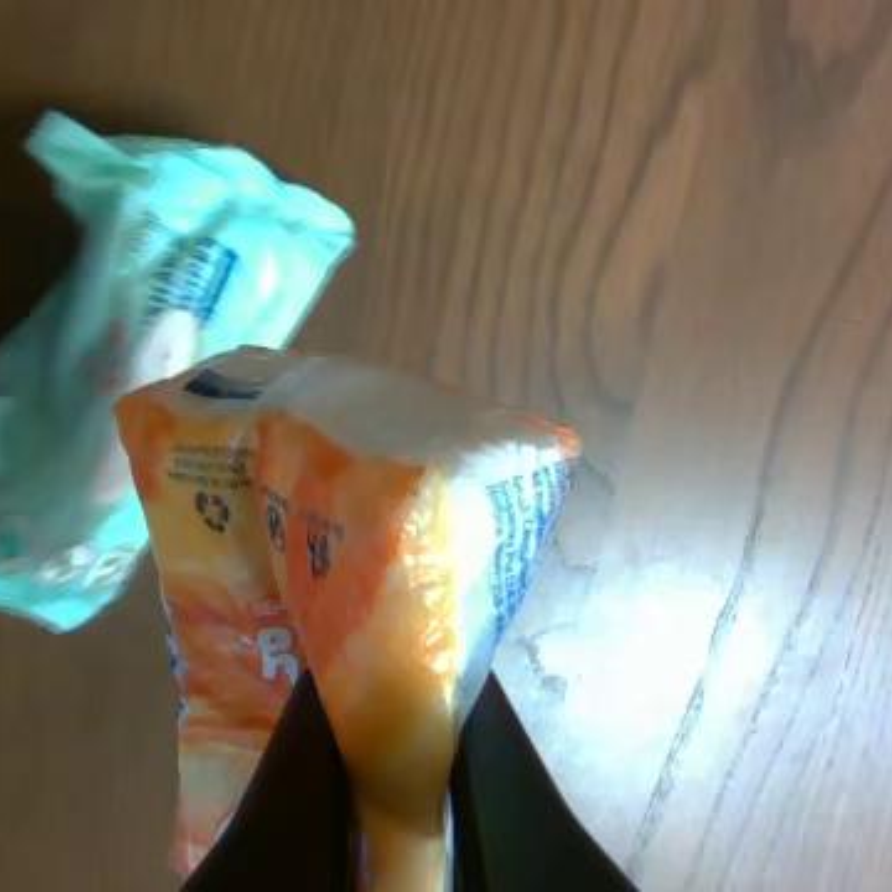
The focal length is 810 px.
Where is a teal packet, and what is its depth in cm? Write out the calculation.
Pixel: (214, 249)
Edges: (26, 614), (207, 148)
Size in pixels = √((207 - 26)² + (614 - 148)²) = 500 px
True size ≈ 10.7 cm
Depth = focal length · true size / size in pixels = 810 · 10.7 / 500 = 17.3 cm
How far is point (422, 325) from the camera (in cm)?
22.3
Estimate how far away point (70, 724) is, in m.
0.22
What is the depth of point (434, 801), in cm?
7.5
